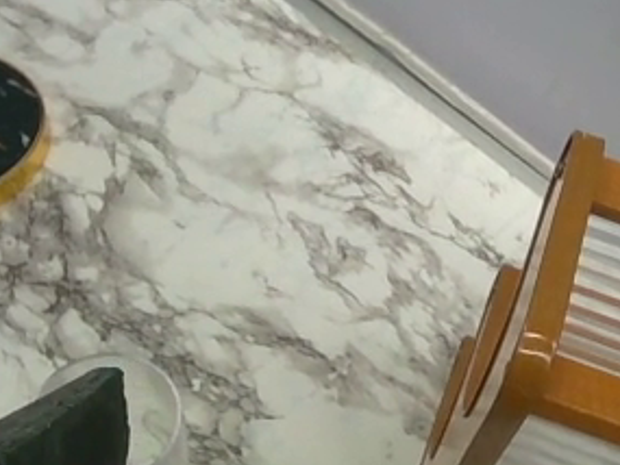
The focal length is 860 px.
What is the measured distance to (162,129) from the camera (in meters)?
0.68

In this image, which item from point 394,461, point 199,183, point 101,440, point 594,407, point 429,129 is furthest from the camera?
point 429,129

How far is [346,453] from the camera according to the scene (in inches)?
20.94

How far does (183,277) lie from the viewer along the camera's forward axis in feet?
1.98

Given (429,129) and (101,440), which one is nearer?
(101,440)

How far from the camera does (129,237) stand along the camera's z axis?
0.62 metres

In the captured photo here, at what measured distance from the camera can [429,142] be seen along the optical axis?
70.0cm

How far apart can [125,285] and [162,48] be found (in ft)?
0.77

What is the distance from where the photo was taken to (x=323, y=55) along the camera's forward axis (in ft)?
2.47

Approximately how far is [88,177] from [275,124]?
5.84 inches

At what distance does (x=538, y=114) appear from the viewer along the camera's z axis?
0.69 m

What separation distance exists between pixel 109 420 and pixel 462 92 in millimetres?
637

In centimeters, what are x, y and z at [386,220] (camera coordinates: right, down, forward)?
(5.8, -0.9, 64.7)

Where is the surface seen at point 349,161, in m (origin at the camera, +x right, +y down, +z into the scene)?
(0.032, -0.055, 0.679)

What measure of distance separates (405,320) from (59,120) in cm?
30.5

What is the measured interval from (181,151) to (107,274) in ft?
0.40

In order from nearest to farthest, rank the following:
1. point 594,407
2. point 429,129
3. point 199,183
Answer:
point 594,407 → point 199,183 → point 429,129

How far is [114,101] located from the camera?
0.70m

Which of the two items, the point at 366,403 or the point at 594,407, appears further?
the point at 366,403

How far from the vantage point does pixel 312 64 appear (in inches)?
29.27

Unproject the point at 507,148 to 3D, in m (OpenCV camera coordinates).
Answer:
(0.166, -0.070, 0.707)

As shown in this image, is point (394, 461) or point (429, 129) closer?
point (394, 461)

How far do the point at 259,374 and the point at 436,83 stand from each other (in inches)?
12.62
